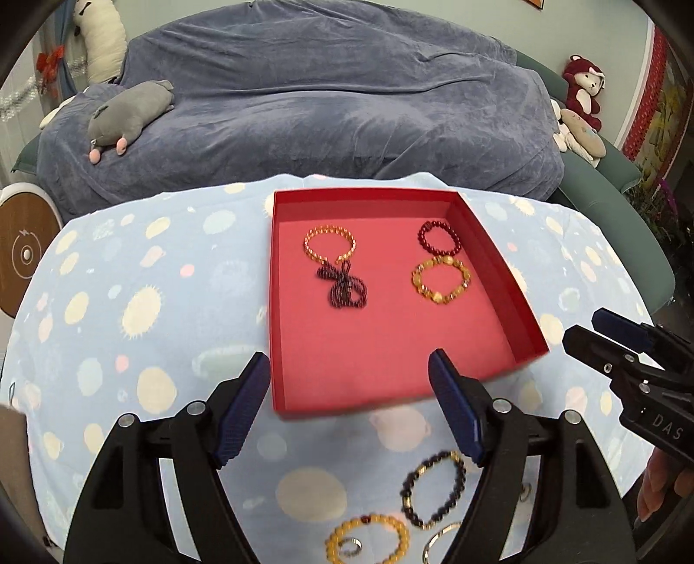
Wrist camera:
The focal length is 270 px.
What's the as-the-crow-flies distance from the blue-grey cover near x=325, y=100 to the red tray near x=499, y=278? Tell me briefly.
Looks like 84.7 cm.

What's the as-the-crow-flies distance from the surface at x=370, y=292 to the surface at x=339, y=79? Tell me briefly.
Looks like 103.1 cm.

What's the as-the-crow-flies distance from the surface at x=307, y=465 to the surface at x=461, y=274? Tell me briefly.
Looks like 26.1 cm.

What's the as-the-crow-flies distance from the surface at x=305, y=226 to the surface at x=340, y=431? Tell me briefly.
Looks like 23.5 cm.

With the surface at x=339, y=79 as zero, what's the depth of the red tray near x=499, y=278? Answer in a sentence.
Depth difference is -60.4 cm.

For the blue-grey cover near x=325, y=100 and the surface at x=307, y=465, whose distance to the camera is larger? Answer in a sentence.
The blue-grey cover near x=325, y=100 is deeper.

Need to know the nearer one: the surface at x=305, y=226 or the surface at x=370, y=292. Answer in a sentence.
That would be the surface at x=370, y=292.

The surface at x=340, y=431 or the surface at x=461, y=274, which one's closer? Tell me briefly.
Looks like the surface at x=340, y=431.

